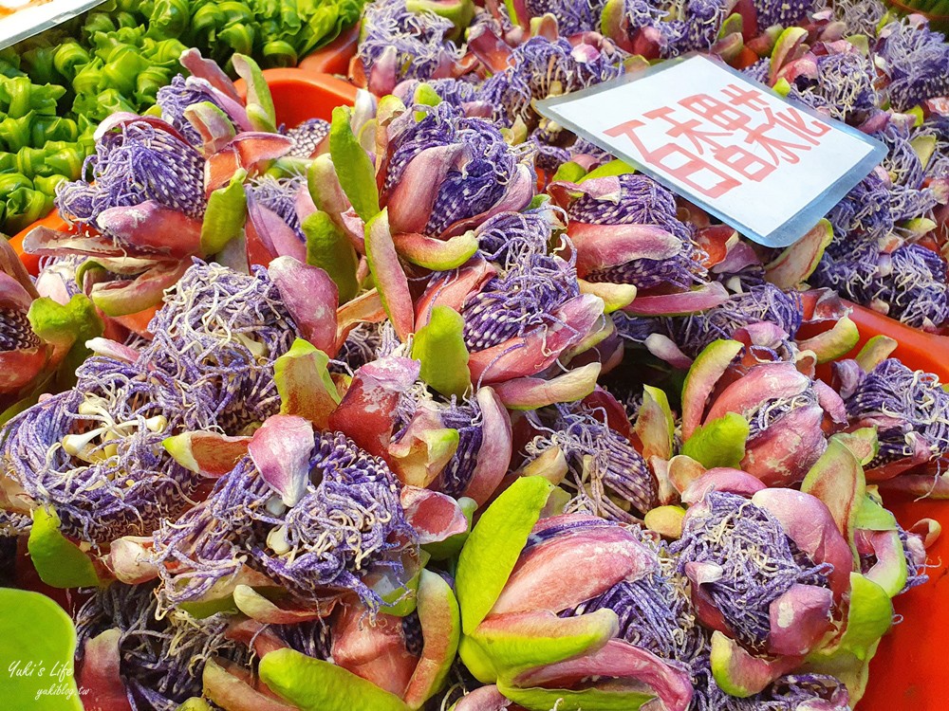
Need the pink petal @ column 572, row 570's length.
That's around 2.1 in.
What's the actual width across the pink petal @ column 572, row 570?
Maybe 0.9 in.
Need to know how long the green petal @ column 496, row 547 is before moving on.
Roughly 2.1 in.
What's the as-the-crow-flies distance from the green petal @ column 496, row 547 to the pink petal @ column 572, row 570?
Around 1.0 in, point to point.
